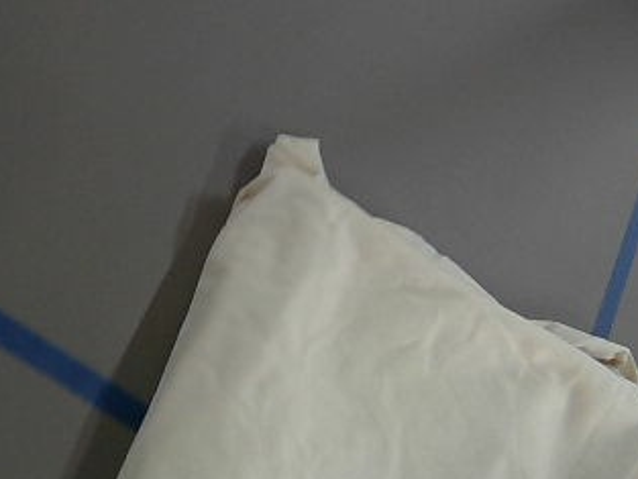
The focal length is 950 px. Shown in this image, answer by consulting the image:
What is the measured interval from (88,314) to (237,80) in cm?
10.8

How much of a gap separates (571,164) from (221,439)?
0.746ft

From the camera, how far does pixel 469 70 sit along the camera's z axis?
42.8 cm

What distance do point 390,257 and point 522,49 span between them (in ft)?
0.449

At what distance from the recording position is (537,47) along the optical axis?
455 millimetres

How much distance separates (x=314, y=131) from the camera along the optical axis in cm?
37.4

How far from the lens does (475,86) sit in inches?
16.86

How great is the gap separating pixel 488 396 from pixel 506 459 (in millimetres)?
26

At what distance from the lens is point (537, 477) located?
15.69 inches

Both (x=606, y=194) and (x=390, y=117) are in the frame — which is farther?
(x=606, y=194)

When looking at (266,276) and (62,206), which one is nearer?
(62,206)

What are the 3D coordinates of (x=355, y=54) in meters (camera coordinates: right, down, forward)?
(0.015, -0.077, 0.393)

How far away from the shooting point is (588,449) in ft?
1.377

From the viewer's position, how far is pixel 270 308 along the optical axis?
0.344 metres

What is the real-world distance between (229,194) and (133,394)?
0.081 meters

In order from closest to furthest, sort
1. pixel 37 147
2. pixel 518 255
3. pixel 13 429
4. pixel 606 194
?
pixel 13 429 → pixel 37 147 → pixel 518 255 → pixel 606 194

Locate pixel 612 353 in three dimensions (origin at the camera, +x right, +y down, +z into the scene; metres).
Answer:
(0.134, 0.052, 0.441)

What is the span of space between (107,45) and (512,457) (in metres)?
0.229

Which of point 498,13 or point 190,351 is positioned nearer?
point 190,351

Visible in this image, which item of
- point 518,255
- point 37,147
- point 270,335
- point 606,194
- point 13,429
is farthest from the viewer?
point 606,194

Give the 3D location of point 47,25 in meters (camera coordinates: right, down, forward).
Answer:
(-0.093, -0.073, 0.320)

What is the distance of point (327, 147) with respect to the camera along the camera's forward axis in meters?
0.375

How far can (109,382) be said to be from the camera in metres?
0.308
